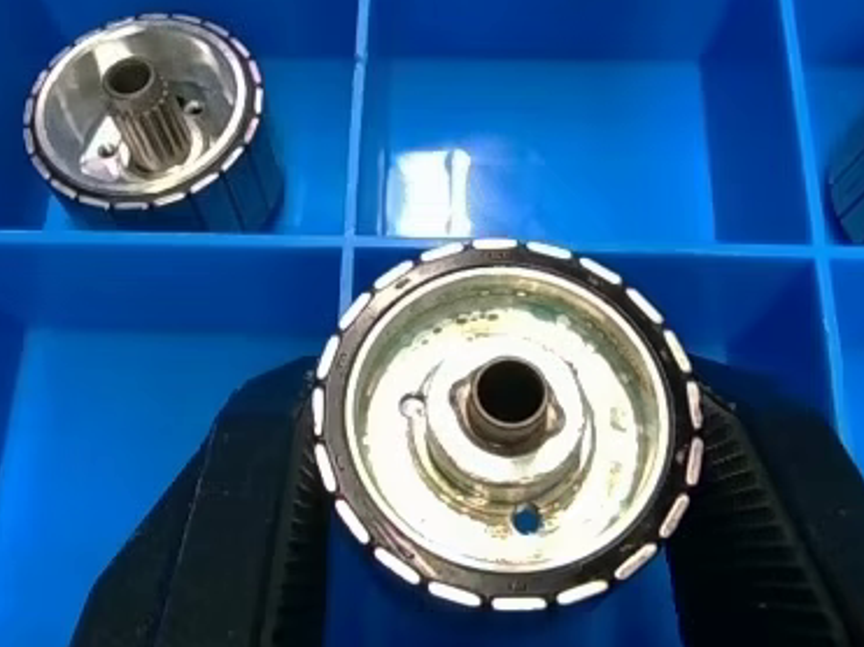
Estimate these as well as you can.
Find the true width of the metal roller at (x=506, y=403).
approximately 3.4 centimetres
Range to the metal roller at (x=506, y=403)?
approximately 8.6 centimetres
